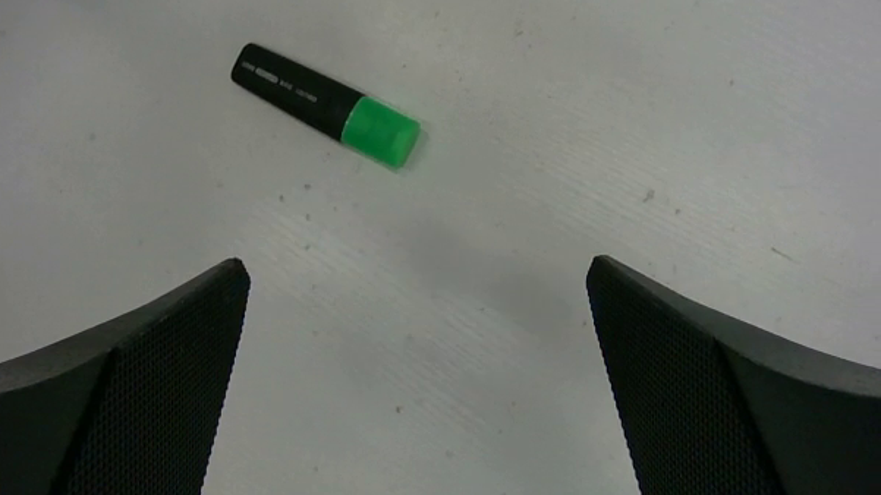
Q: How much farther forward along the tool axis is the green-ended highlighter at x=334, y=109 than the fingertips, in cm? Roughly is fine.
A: 13 centimetres.
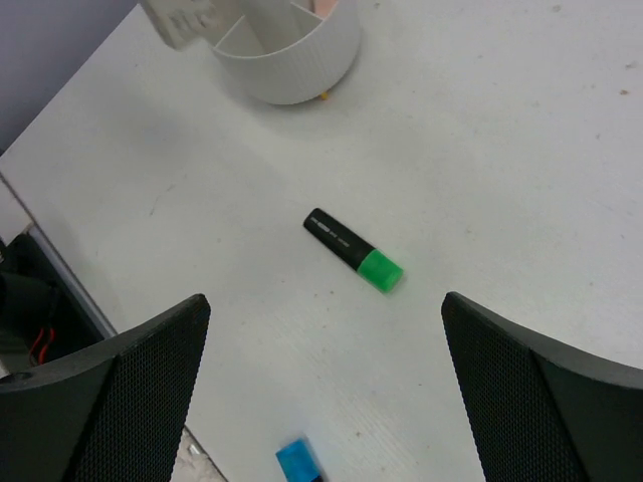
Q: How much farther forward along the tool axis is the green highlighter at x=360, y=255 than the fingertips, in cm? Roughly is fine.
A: 14 centimetres.
